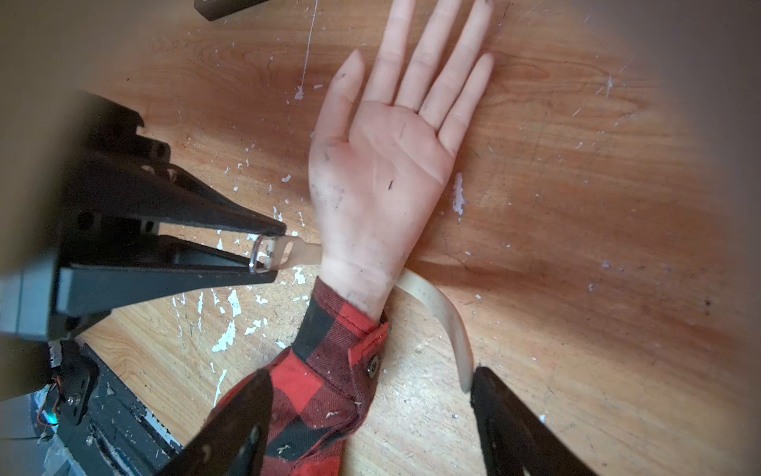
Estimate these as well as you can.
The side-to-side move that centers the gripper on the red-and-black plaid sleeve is 2.9 cm left.
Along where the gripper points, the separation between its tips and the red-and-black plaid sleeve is 3.9 cm.
